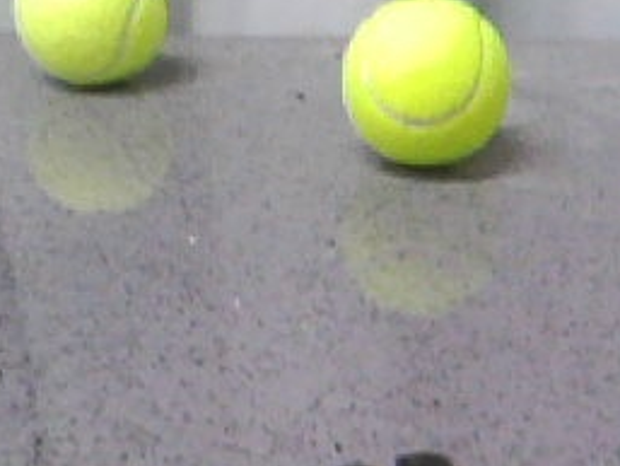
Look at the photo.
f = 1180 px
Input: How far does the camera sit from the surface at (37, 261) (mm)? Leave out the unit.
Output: 391
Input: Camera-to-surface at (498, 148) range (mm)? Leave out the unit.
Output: 500
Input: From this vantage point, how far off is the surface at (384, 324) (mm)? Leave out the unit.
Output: 353
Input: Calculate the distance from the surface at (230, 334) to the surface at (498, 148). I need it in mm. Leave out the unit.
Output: 195
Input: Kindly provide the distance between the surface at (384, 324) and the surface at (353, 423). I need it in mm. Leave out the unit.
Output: 54
